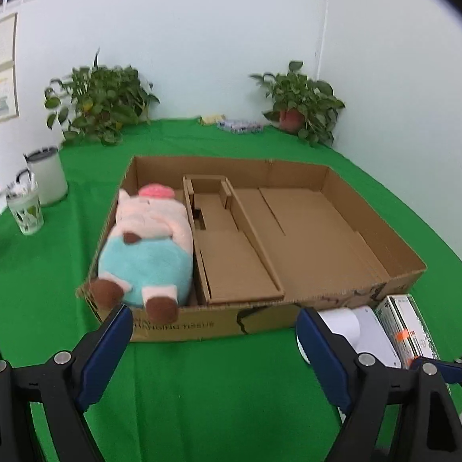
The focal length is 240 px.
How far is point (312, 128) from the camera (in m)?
0.959
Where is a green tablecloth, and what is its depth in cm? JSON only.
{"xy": [212, 402], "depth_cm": 19.9}
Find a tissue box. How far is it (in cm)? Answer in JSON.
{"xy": [407, 327], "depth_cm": 23.3}
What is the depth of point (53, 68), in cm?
77.7
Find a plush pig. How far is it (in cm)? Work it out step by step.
Position in the image: (148, 251)
Edge pixels: (105, 240), (193, 273)
Size in the image = √((193 - 105)² + (273 - 240)²) = 94 px
Actual size ≈ 9.3 cm
Distance from the camera = focal length · actual size / size in the image = 240 · 9.3 / 94 = 23.7 cm
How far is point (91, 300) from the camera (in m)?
0.192
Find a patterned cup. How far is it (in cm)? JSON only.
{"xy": [27, 212], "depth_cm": 33.4}
